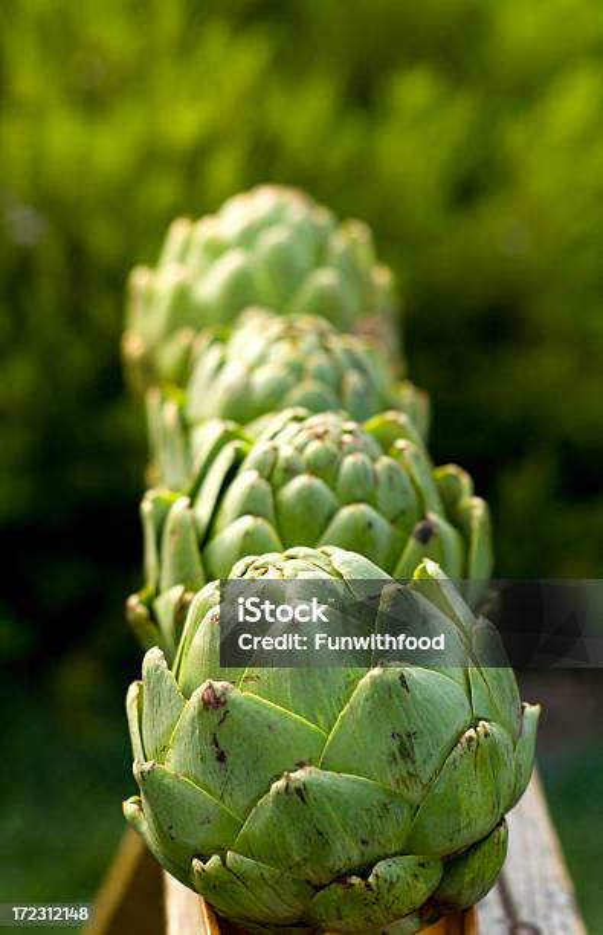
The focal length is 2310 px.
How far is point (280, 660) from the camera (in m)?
0.610
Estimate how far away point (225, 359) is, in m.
0.850
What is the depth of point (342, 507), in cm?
72.3
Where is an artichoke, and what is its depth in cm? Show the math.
Pixel: (328, 772)
Edge pixels: (136, 757), (524, 787)
Size in the image = sqrt((524 - 136)**2 + (787 - 757)**2) = 389 px
Actual size ~ 10.2 cm
Depth = focal length * actual size / size in the image = 2310 * 10.2 / 389 = 60.6 cm
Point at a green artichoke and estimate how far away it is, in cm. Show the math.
Pixel: (303, 507)
Edge pixels: (144, 529), (470, 483)
Size in the image = sqrt((470 - 144)**2 + (529 - 483)**2) = 329 px
Actual size ~ 10.5 cm
Depth = focal length * actual size / size in the image = 2310 * 10.5 / 329 = 73.7 cm
